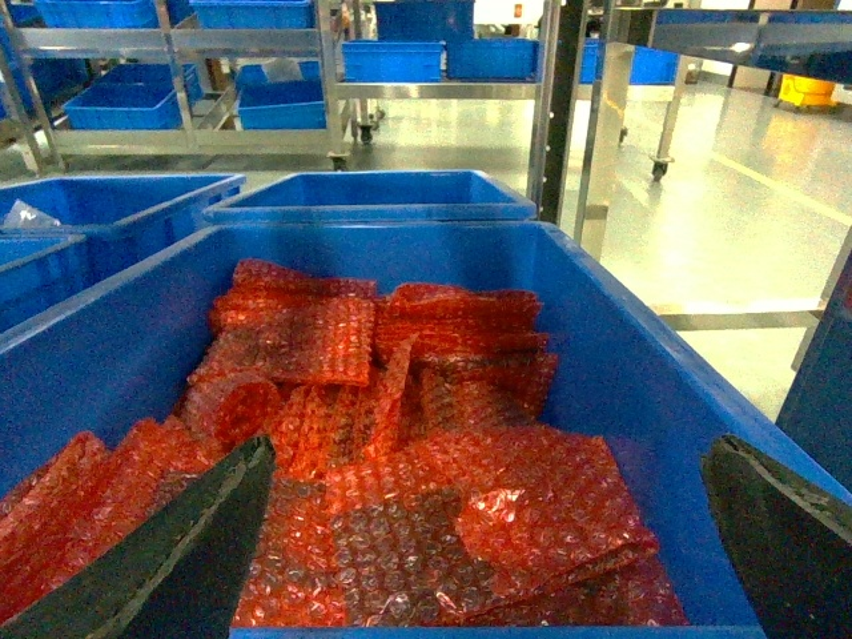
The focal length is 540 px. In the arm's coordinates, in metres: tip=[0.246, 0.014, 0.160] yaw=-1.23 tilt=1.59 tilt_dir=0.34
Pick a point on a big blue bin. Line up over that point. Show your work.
Big blue bin: at (652, 373)
Going straight down, the gripper lands: below the picture
Offset right in the picture ≈ 0.097 m
Offset up in the picture ≈ 0.146 m
Picture right, in the arm's axes = (cos(yaw), sin(yaw)) = (cos(-1.23), sin(-1.23)) = (0.334, -0.942)
Picture up, in the arm's axes = (-sin(yaw), cos(yaw)) = (0.942, 0.334)
Move = offset right × picture right + offset up × picture up = 0.097 × (0.334, -0.942) + 0.146 × (0.942, 0.334) = (0.170, -0.043) m
New position = tip + move = (0.246, 0.014) + (0.170, -0.043) = (0.416, -0.029) m
Distance to move = √(0.170² + (-0.043)²) = 0.175 m
Lined up before moving (within 0.02 m)? 0.175 ≥ 0.02, so no
